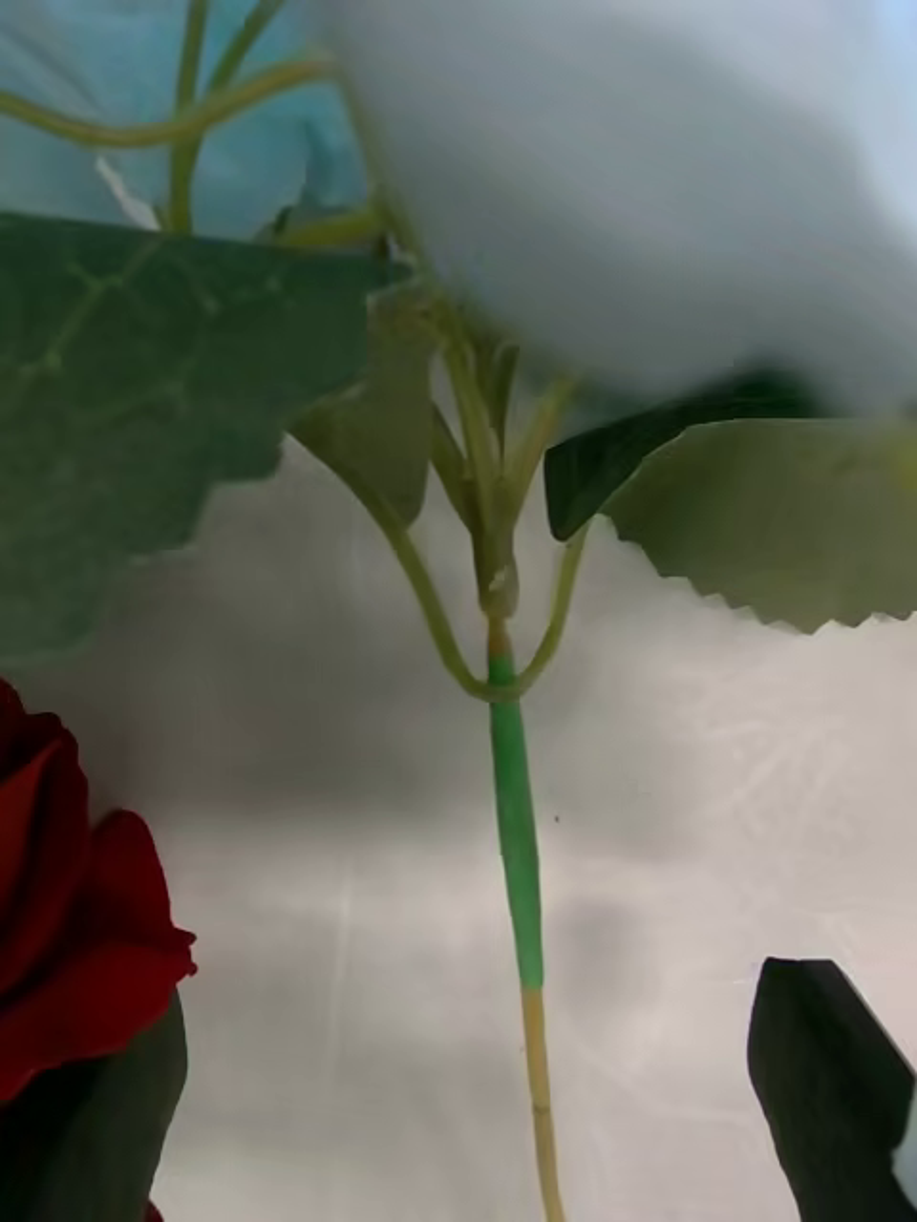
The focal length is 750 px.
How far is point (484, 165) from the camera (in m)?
0.098
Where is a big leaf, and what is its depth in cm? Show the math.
Position in the image: (801, 524)
Edges: (761, 421), (761, 619)
Size in pixels = 619 - 421 = 198 px
Physical size ~ 3.0 cm
Distance = focal length * physical size / size in pixels = 750 * 3.0 / 198 = 11.4 cm
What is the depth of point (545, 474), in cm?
11.0
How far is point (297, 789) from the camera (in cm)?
12.0
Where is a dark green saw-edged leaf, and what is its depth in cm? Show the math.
Position in the image: (581, 478)
Edges: (547, 499), (795, 380)
Size in pixels = sqrt((795 - 547)**2 + (499 - 380)**2) = 275 px
Physical size ~ 3.9 cm
Distance = focal length * physical size / size in pixels = 750 * 3.9 / 275 = 10.6 cm
